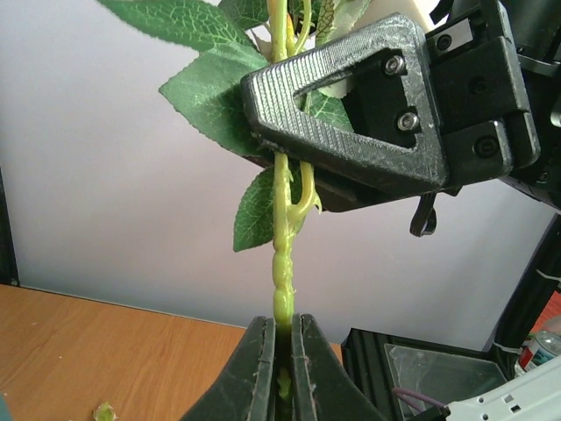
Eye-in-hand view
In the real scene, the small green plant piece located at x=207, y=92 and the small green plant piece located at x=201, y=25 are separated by 24 mm, point to point.
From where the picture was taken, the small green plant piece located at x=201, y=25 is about 101 mm away.
